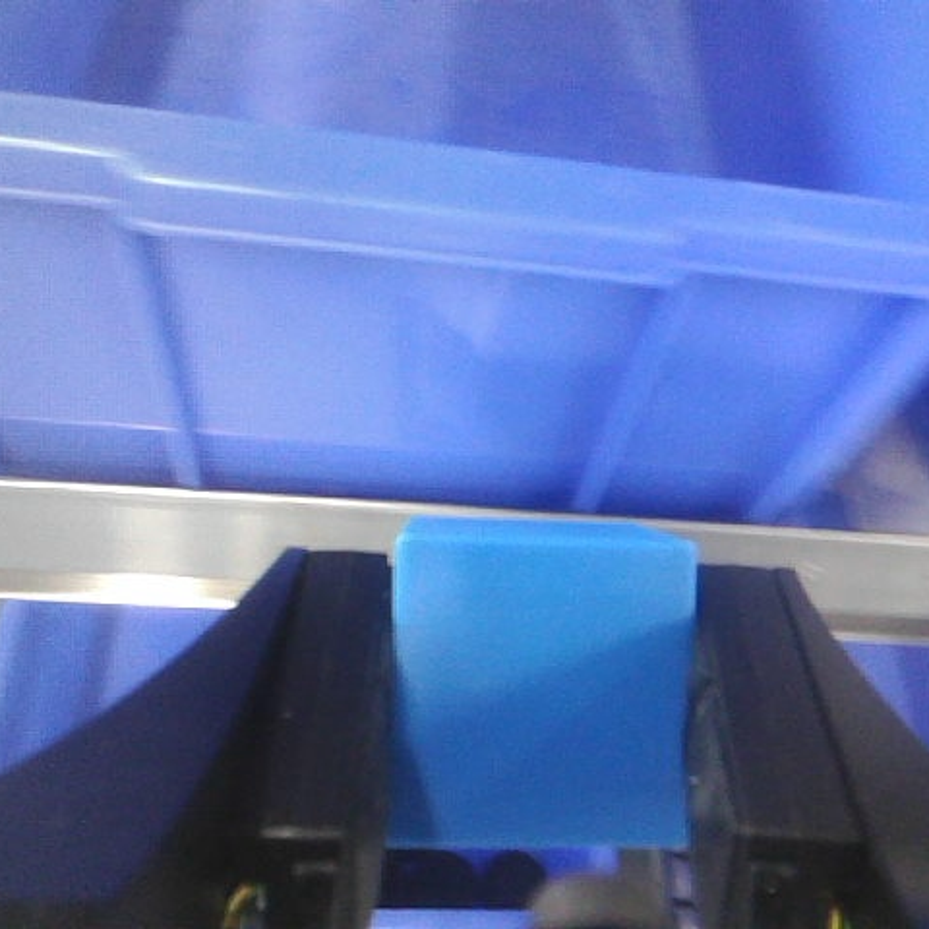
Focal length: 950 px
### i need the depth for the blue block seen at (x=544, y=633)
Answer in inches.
4.1 in.

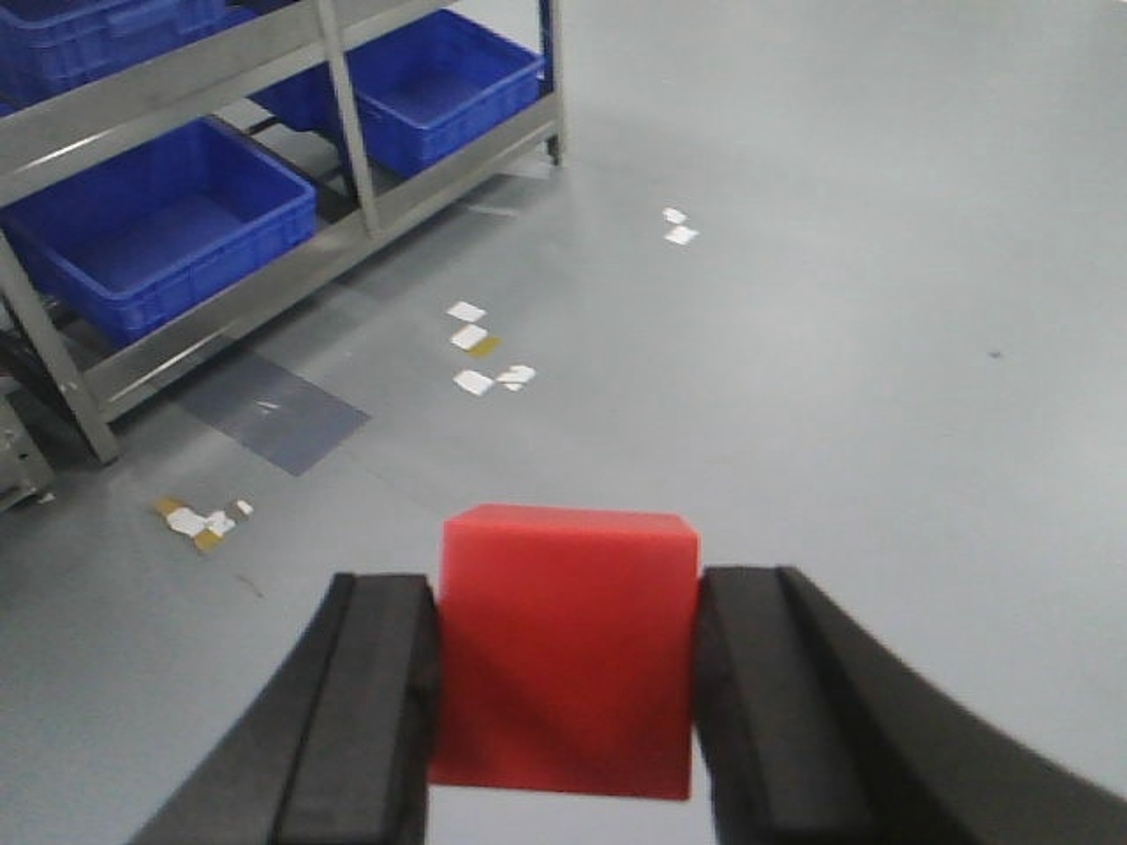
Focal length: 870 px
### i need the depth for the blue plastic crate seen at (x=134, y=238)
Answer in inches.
70.3 in.

